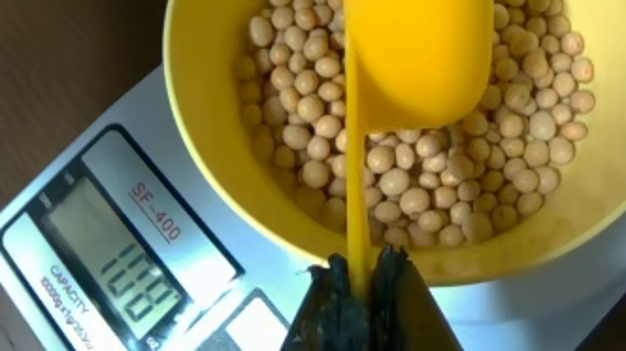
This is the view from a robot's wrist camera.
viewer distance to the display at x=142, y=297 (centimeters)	18.4
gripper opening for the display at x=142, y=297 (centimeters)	1.7
